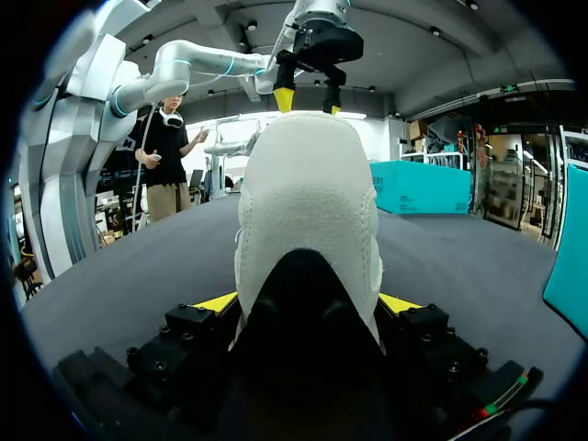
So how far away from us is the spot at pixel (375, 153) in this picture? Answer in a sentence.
It's roughly 4.73 metres from the lens.
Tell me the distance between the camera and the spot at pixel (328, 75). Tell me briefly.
Approximately 0.25 metres.
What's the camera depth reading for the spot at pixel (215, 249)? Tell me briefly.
Estimated at 0.25 metres.
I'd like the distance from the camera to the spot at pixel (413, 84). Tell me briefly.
3.13 metres.
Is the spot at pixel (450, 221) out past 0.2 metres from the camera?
Yep.
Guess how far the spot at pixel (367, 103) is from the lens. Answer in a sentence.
I'd say 4.35 metres.
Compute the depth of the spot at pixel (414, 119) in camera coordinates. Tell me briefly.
4.09 metres from the camera.
